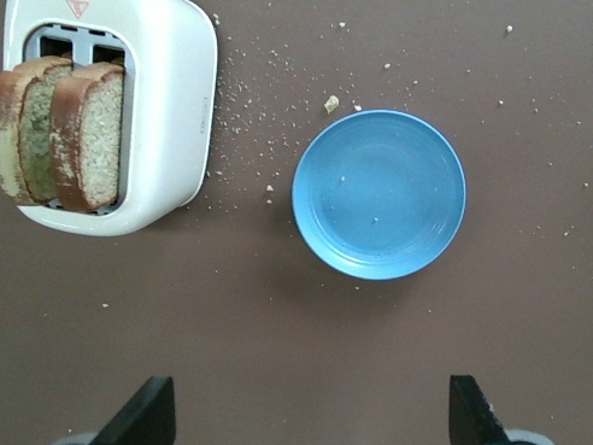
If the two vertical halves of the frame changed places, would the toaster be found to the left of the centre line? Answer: no
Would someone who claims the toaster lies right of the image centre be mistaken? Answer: yes
